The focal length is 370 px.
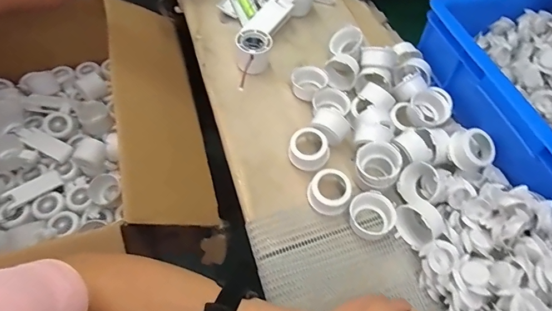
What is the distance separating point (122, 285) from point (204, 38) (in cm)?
40.9

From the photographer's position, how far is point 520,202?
1.275 ft

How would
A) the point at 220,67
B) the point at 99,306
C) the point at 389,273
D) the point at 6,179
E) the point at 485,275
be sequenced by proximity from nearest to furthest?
the point at 99,306 < the point at 485,275 < the point at 389,273 < the point at 220,67 < the point at 6,179

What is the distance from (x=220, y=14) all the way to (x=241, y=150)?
0.931 feet

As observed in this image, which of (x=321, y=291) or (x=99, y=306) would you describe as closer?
(x=99, y=306)

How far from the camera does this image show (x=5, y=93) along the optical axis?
831 millimetres

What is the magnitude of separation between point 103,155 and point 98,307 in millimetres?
509

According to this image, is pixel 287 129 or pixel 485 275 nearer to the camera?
pixel 485 275

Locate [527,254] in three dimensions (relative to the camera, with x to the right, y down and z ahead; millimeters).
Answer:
(256, 100, 371)

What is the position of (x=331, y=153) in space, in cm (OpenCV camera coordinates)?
(7.4, -0.4, 49.3)

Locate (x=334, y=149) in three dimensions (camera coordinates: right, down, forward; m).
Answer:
(0.080, -0.008, 0.495)

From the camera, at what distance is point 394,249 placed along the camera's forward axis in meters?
0.437

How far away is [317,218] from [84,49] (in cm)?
82.0

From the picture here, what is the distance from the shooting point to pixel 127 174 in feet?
2.037

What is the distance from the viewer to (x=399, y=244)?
1.443 ft

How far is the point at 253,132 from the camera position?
1.689ft

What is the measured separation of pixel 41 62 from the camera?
0.925 m

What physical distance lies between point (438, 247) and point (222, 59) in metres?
0.405

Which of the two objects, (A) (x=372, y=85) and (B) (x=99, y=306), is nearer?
(B) (x=99, y=306)

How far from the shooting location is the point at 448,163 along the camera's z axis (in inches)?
19.01

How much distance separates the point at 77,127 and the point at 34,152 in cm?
12.1

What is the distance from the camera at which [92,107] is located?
827 mm

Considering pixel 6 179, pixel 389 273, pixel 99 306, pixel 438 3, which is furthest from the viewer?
pixel 6 179
